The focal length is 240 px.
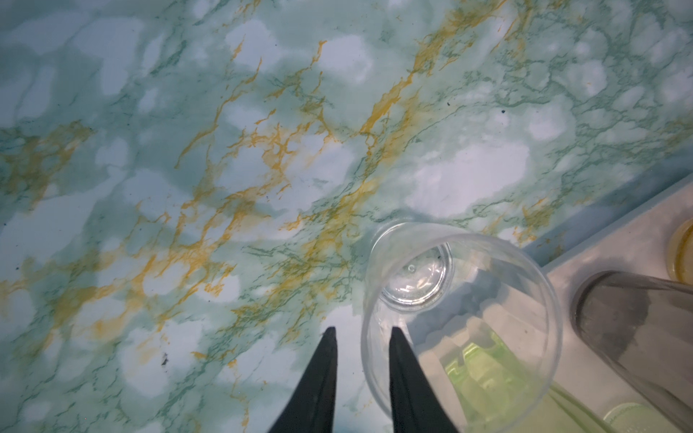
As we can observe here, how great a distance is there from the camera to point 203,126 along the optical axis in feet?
0.484

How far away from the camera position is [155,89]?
14.4cm

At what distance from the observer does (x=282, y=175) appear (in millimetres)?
153

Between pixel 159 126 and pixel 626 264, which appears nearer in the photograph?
pixel 159 126

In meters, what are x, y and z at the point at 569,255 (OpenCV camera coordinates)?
(0.134, 0.033, 0.157)

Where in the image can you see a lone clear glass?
(461, 322)

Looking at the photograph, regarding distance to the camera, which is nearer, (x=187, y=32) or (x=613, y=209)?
(x=187, y=32)

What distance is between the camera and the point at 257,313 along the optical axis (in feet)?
0.522

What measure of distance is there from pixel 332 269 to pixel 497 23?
181 mm

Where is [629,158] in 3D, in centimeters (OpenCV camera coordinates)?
(18.6, -2.7, 16.8)

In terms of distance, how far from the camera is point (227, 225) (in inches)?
6.04

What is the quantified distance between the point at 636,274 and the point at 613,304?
0.028 meters

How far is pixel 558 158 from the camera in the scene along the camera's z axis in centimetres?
16.4

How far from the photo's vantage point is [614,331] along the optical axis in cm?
13.9

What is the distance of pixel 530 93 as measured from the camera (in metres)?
0.159

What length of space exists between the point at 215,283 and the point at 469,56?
21.2cm

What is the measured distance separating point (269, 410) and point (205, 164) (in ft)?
0.523
